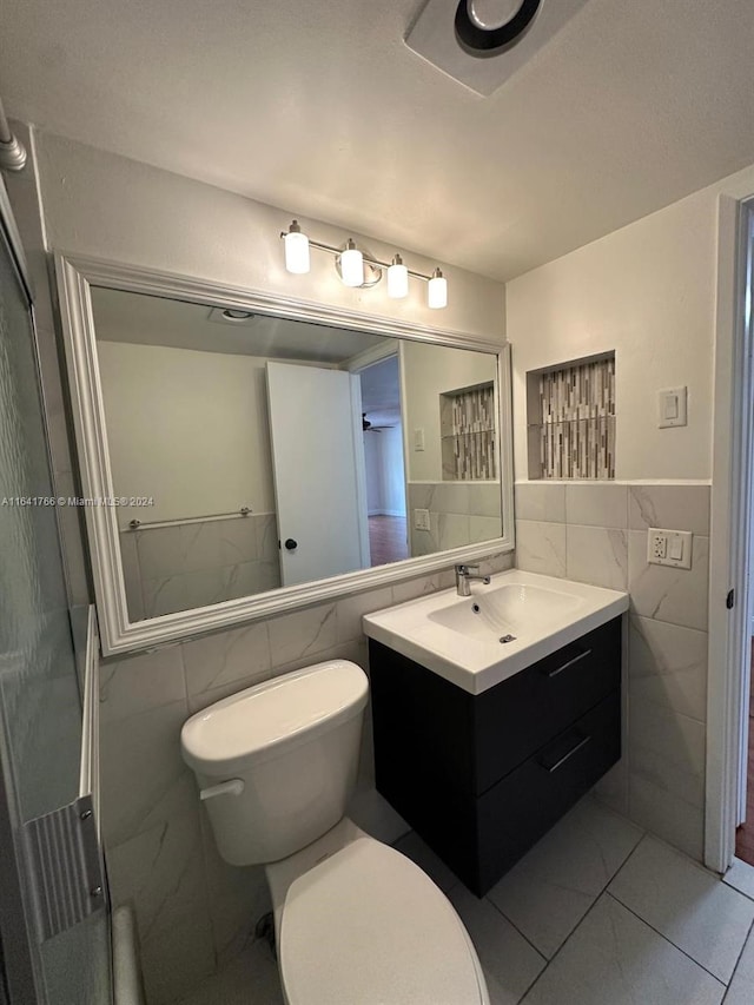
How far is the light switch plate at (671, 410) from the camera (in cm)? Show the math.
Edge pixels: (672, 388), (672, 428)
Physical size ~ 12.5 cm
Size in the image = 428 - 388 = 40 px
Focal length ~ 400 px
Depth = focal length * physical size / size in the image = 400 * 12.5 / 40 = 125.0 cm
